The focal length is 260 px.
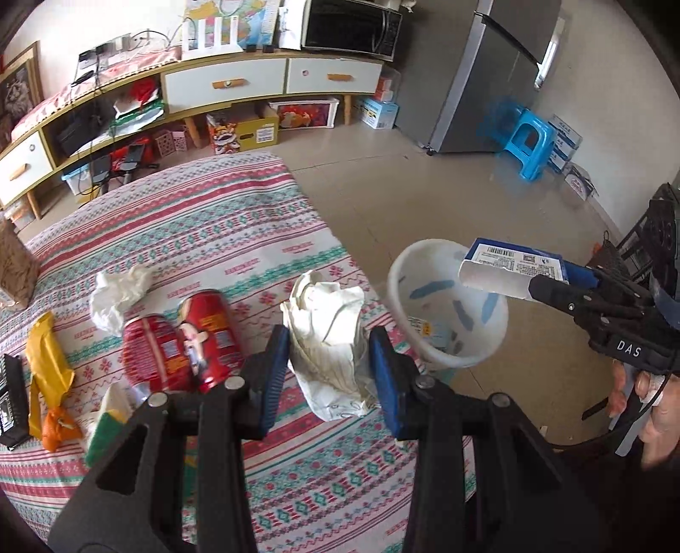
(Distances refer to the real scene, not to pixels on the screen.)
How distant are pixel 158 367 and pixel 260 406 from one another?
16.6 centimetres

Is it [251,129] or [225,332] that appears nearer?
[225,332]

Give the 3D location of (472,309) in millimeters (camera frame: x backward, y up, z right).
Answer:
(-387, -70, 240)

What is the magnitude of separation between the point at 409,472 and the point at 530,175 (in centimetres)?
196.6

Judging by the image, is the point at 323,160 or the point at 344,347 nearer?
the point at 344,347

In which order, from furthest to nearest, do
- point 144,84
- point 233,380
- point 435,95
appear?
point 435,95, point 144,84, point 233,380

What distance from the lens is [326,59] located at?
84.3cm

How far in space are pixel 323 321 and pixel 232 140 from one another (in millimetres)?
1014

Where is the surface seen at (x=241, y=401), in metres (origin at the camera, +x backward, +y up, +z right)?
(-0.071, -0.042, -0.027)

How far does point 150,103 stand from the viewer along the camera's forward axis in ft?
2.14

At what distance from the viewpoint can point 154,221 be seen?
0.29 metres

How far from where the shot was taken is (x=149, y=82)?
0.62 m

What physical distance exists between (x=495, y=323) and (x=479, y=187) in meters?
1.06

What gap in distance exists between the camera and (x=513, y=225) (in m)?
0.99

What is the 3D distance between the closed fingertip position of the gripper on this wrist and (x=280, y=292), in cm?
14.3

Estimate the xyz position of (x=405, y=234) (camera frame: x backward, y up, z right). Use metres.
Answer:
(-0.816, 0.108, 0.248)

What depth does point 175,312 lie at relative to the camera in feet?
0.76

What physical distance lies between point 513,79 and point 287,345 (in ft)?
5.61

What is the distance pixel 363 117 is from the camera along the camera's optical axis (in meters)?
1.30

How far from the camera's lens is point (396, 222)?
0.84m

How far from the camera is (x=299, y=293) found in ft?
0.41

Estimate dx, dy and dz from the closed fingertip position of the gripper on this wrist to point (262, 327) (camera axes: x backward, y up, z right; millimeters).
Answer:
(-110, -23, -63)

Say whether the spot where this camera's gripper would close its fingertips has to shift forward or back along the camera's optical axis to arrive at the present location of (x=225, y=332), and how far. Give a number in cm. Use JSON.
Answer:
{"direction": "forward", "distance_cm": 5.7}

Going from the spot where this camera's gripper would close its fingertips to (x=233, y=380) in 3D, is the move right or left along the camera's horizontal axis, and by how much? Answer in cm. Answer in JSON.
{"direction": "left", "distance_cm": 3.1}

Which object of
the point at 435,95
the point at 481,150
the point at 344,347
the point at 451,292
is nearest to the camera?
the point at 344,347

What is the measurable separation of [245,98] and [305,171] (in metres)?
0.41

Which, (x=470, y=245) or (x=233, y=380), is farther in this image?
(x=470, y=245)
